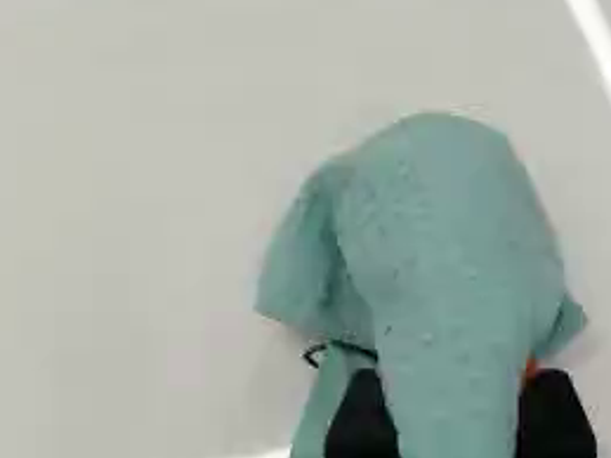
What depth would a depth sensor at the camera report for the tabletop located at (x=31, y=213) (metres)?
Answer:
0.295
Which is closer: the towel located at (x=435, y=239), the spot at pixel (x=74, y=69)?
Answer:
towel located at (x=435, y=239)
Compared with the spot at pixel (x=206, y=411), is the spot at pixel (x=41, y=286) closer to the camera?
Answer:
no
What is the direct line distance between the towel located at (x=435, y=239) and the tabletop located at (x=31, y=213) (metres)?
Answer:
0.214
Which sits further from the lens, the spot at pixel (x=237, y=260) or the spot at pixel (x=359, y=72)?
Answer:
spot at pixel (x=359, y=72)
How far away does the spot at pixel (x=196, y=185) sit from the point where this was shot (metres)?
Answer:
0.281
